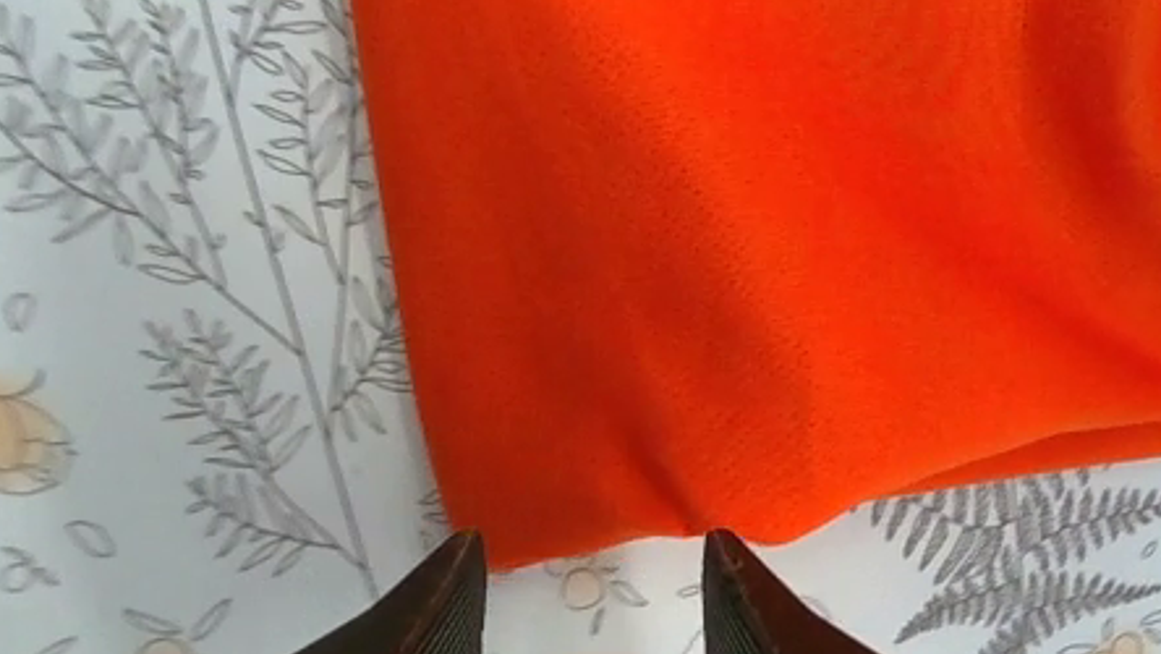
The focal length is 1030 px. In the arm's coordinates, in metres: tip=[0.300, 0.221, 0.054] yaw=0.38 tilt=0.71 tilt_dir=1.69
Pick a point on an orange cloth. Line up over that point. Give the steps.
Orange cloth: at (856, 142)
Going straight down, the gripper lands at: (557, 503)
Error right in the image ≈ 0.045 m
Error up in the image ≈ 0.059 m
Image right, in the arm's axes = (cos(yaw), sin(yaw)) = (cos(0.38), sin(0.38)) = (0.929, 0.371)
Image up, in the arm's axes = (-sin(yaw), cos(yaw)) = (-0.371, 0.929)
Move = error right * image right + error up * image up = 0.045 * (0.929, 0.371) + 0.059 * (-0.371, 0.929) = (0.020, 0.072) m
Goal = tip + move = (0.300, 0.221) + (0.020, 0.072) = (0.320, 0.293) m
Length of the move = sqrt(0.020^2 + 0.072^2) = 0.075 m
Lined up before the move (within 0.02 m)? 0.075 >= 0.02, so no
